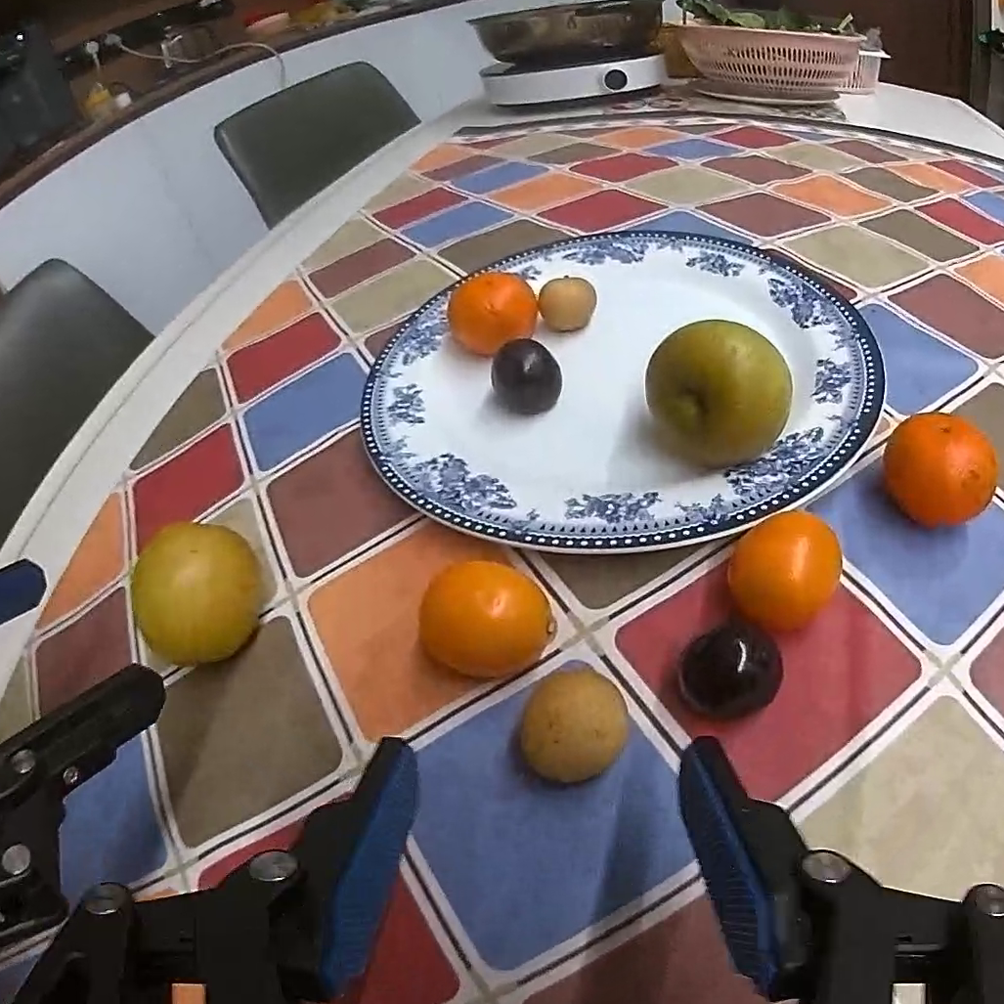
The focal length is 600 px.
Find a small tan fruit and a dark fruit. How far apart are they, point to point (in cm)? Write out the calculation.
Small tan fruit: pixel (574, 728), depth ≈ 13.9 cm
Dark fruit: pixel (731, 667), depth ≈ 14.2 cm
Offset in the image plane ≈ 4.1 cm
Depth offset = 14.2 − 13.9 = 0.3 cm
Distance = √(offset in the image plane² + depth offset²) = √(4.1² + 0.3²) = 4.1 cm
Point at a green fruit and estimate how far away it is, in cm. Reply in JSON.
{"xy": [720, 389], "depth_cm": 17.0}
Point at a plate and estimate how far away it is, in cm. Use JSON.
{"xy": [574, 477], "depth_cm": 20.5}
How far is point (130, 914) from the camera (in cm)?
6.1
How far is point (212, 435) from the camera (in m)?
0.283
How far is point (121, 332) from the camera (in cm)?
61.4
